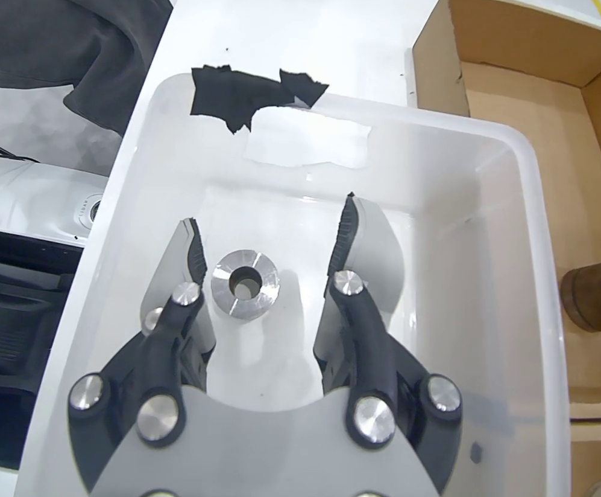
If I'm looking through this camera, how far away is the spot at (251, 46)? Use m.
0.268
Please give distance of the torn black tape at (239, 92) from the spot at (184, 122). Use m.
0.040
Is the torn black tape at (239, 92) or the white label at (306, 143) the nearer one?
torn black tape
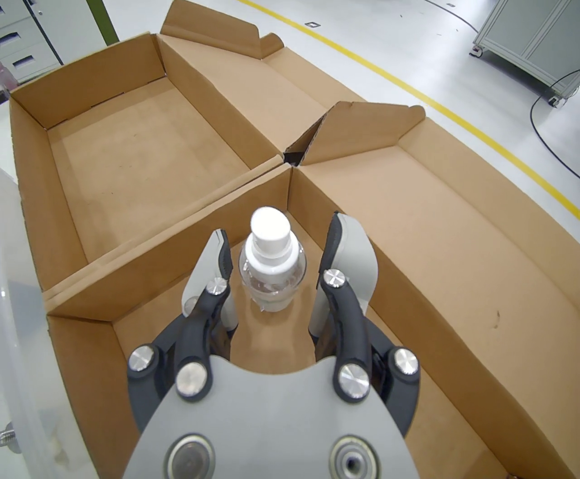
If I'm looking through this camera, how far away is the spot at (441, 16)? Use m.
2.351
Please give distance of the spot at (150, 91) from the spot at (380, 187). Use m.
0.379
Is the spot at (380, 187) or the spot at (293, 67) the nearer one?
spot at (380, 187)
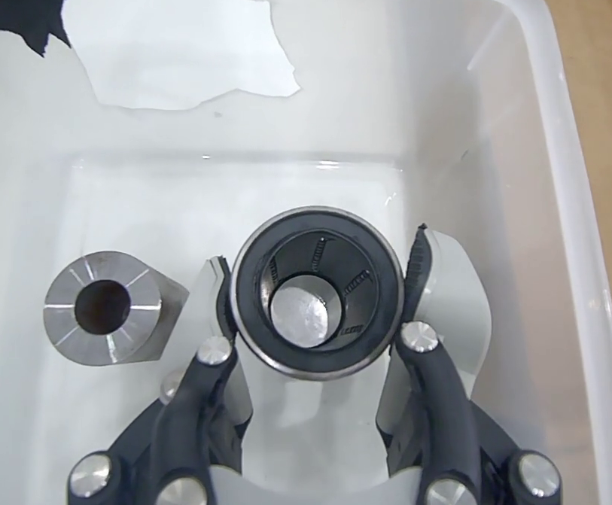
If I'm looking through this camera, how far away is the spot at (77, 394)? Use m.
0.162
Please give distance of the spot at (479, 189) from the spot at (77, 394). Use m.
0.188
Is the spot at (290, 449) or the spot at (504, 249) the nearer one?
spot at (504, 249)
